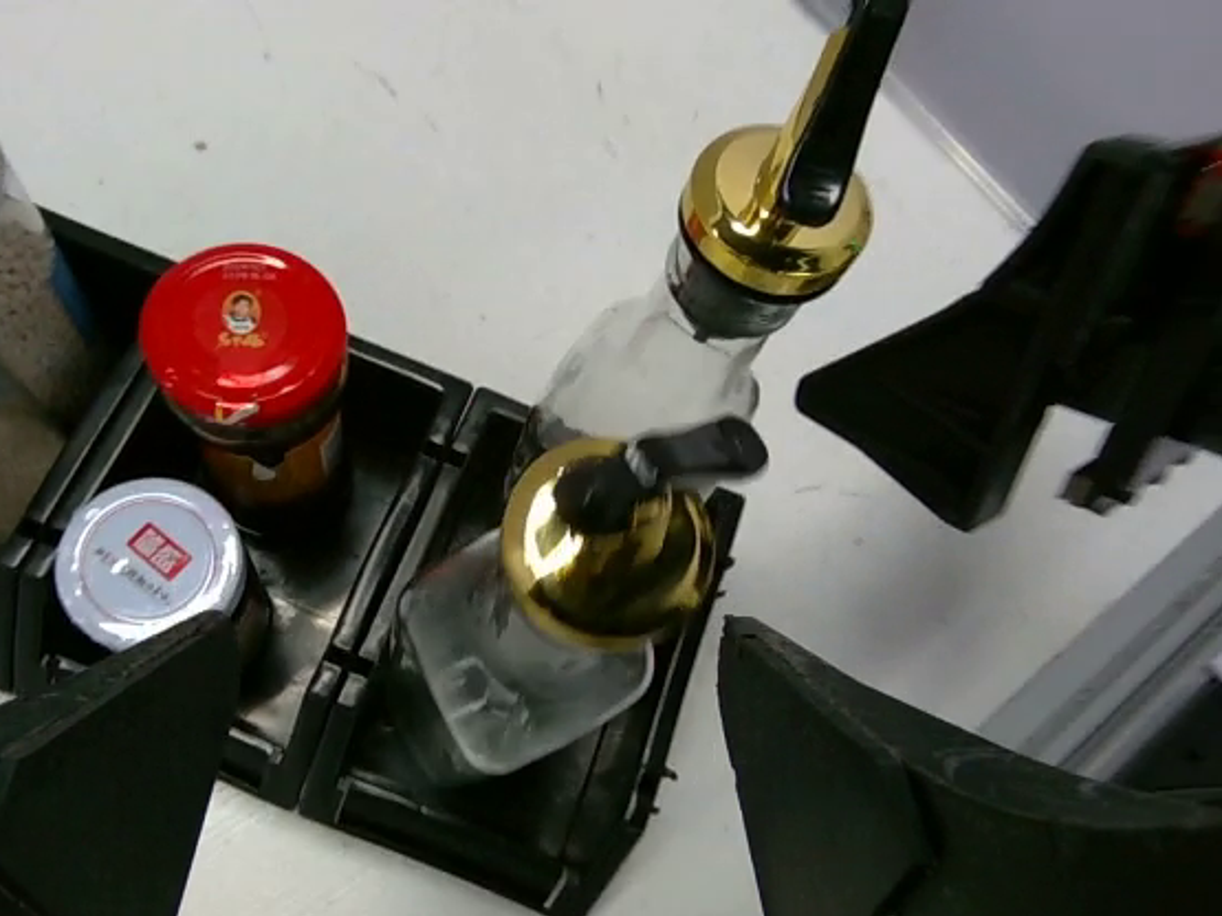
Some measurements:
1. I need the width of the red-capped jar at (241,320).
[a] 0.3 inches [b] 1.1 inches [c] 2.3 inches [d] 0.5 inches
c
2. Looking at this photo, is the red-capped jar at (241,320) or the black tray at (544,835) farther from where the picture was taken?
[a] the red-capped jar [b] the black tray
b
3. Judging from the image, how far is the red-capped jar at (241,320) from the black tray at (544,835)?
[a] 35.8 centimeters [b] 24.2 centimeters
b
